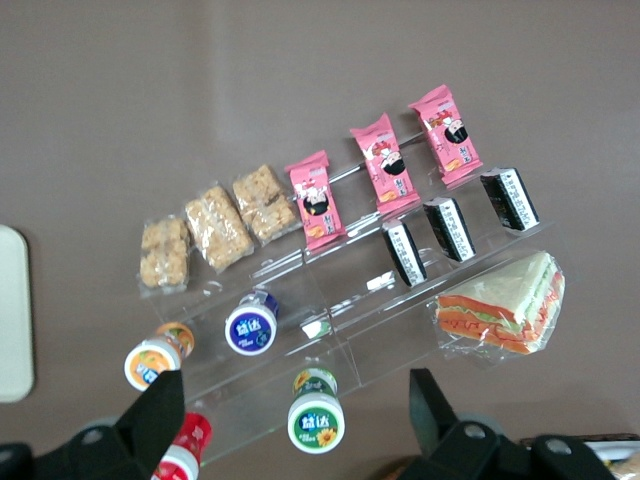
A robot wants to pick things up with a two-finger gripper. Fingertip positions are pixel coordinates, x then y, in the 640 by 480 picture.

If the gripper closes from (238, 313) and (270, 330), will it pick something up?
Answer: No

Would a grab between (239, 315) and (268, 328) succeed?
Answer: No

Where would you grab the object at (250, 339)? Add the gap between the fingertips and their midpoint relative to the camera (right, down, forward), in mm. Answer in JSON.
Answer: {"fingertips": [[224, 308], [283, 335]], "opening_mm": 76, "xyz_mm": [-82, 95, 449]}

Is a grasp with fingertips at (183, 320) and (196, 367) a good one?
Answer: No

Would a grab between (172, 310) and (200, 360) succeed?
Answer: No

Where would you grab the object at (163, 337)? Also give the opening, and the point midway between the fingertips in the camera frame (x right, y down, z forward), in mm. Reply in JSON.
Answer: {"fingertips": [[138, 333], [173, 366]], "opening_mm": 56, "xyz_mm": [-195, 127, 446]}

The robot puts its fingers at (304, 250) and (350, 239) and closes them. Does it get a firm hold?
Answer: No

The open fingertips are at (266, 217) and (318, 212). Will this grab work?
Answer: No

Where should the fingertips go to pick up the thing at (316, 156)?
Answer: [[292, 208], [338, 196]]

